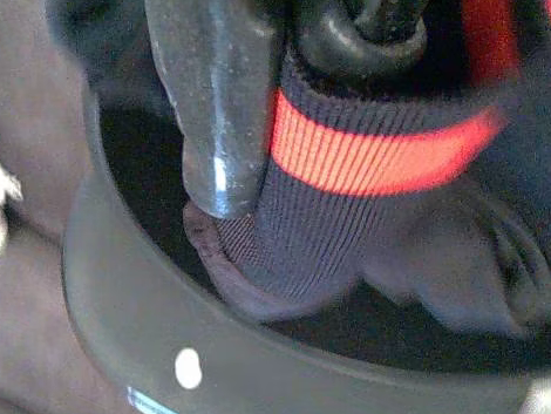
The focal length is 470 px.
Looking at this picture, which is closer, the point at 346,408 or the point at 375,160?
the point at 375,160

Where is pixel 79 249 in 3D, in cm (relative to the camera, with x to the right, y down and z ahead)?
(-15.9, 3.4, 37.0)

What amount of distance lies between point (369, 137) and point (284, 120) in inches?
0.44

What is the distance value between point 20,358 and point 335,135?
3.009 feet

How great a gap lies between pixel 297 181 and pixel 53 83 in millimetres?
609

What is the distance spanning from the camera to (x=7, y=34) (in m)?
0.56

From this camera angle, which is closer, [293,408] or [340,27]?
[340,27]

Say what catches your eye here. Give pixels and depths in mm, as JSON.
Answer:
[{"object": "garment", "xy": [383, 146], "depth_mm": 61}]

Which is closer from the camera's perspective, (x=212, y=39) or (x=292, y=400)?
(x=212, y=39)

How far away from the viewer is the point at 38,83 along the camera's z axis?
1.935 ft

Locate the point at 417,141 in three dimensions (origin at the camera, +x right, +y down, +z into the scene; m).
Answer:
(0.018, -0.008, 0.062)

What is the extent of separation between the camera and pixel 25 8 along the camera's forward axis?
0.54 metres

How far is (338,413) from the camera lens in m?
0.36

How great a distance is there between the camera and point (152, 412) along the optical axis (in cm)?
35.7

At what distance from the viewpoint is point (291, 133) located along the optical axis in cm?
6.2

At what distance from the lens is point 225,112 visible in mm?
62

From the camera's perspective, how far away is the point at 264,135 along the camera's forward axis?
6.4cm
